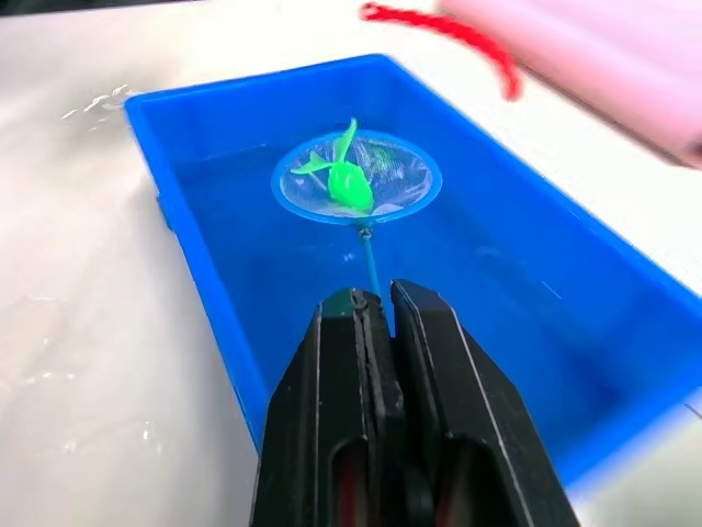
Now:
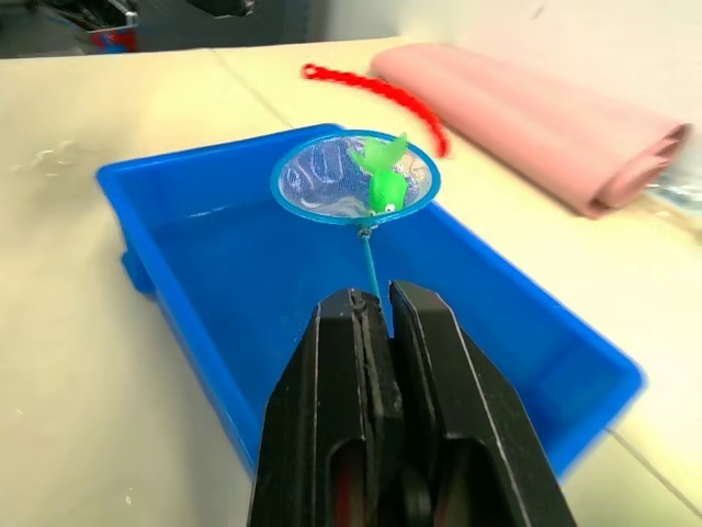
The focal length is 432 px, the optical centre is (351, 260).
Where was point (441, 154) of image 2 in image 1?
[510, 96]
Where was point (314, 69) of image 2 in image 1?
[374, 9]
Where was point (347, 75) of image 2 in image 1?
[409, 13]
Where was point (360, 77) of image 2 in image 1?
[424, 15]
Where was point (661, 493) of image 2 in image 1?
out of view
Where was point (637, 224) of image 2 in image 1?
out of view
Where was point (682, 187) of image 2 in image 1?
out of view
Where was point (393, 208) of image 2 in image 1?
moved
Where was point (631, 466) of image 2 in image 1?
out of view
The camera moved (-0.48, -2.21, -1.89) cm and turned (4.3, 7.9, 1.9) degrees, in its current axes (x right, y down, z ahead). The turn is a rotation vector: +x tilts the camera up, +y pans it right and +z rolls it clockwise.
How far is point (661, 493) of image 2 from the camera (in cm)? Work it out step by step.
In image 1: out of view, so can't triangulate
Depth ≈ 24.4 cm
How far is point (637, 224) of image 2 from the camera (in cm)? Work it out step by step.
In image 1: out of view, so can't triangulate
Depth ≈ 48.5 cm
